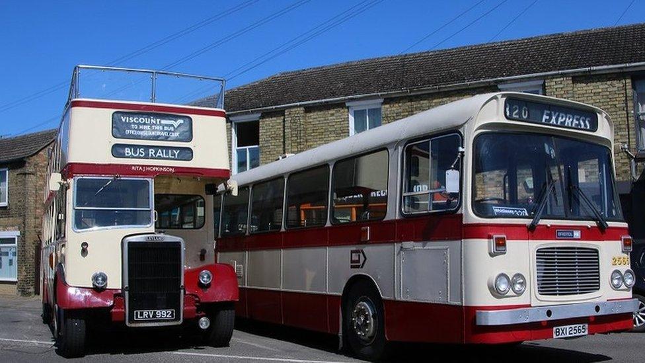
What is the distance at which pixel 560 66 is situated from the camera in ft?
62.0

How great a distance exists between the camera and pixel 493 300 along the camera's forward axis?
23.9ft

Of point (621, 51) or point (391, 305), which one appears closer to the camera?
point (391, 305)

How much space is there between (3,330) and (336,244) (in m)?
7.89

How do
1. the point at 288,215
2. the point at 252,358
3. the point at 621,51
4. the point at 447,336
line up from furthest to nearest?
1. the point at 621,51
2. the point at 288,215
3. the point at 252,358
4. the point at 447,336

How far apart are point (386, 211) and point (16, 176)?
25.9 meters

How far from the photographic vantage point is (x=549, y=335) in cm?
752

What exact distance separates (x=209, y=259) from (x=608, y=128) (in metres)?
6.72

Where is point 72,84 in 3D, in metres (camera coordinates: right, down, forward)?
(-3.88, -1.51, 10.90)

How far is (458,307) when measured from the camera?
24.5 ft

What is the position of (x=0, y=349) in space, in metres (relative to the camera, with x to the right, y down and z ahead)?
(-5.01, 2.62, 10.94)

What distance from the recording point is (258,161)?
2397cm

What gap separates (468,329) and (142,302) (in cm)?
476

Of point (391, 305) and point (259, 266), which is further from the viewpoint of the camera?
point (259, 266)

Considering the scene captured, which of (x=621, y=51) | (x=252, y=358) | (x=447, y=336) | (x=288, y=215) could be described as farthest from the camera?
(x=621, y=51)

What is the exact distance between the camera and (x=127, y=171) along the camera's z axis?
1035 centimetres

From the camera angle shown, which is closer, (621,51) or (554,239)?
(554,239)

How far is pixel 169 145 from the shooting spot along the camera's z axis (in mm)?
10773

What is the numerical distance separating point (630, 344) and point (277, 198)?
5.95 m

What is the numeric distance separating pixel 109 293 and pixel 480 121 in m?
5.56

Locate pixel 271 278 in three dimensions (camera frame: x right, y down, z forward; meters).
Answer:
(-0.88, 1.66, 12.03)

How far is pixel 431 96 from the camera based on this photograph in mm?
20562

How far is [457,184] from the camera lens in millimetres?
7492
